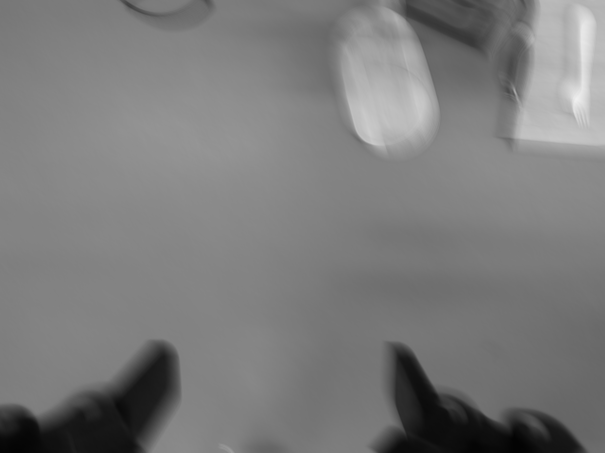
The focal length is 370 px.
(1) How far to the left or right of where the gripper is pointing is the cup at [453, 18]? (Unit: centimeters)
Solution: 15.1 to the right
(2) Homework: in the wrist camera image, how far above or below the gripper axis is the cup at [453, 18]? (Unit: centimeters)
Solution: 24.9 up
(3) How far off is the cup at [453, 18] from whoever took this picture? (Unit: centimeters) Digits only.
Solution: 34.8
